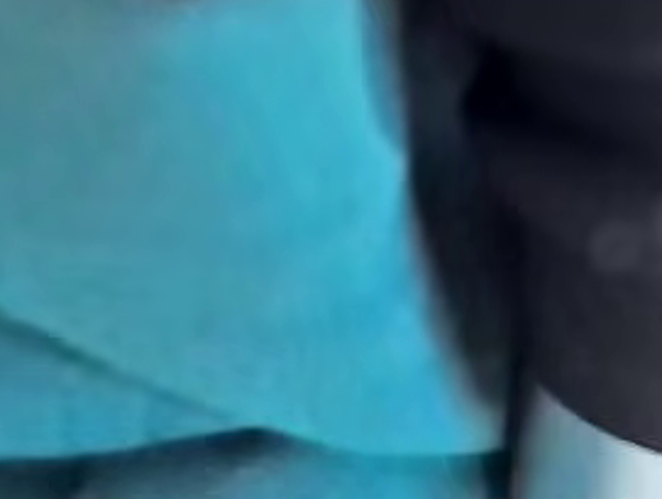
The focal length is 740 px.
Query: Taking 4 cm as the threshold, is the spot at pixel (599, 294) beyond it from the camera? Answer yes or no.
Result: yes
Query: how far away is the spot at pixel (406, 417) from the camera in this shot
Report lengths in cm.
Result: about 6.5 cm
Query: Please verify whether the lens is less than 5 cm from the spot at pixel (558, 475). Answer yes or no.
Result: no
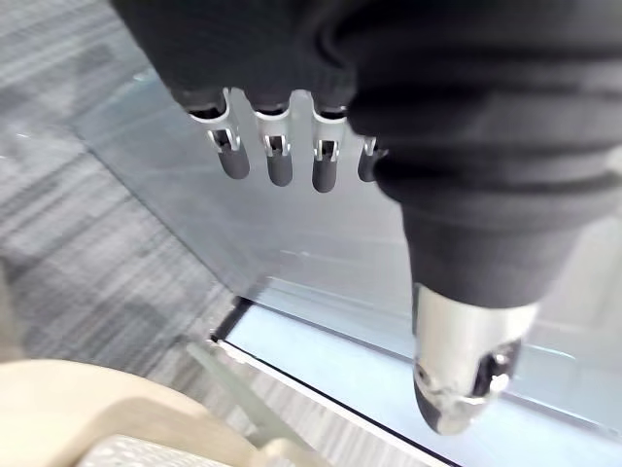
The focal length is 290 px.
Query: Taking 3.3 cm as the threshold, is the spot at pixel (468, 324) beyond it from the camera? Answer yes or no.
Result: yes
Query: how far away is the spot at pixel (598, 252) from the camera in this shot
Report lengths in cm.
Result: about 16.7 cm
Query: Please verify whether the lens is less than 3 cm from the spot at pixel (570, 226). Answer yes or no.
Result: no
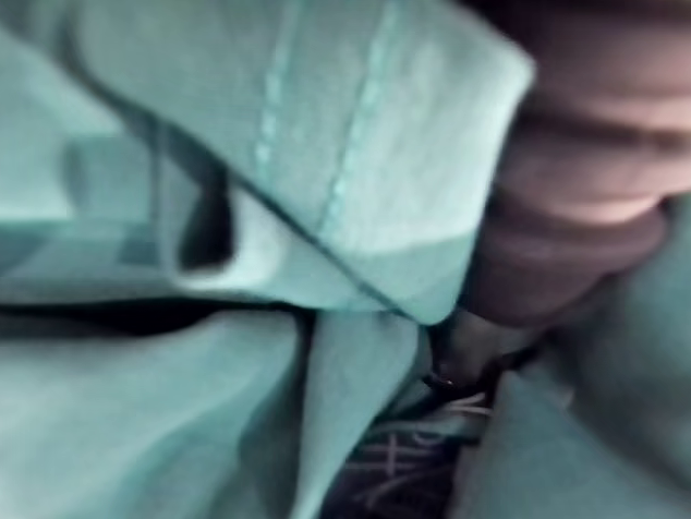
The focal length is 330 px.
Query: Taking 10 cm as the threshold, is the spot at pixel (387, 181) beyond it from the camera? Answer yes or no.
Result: no
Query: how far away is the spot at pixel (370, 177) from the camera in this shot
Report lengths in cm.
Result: about 6.3 cm
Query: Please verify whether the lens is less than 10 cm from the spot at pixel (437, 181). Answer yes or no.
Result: yes
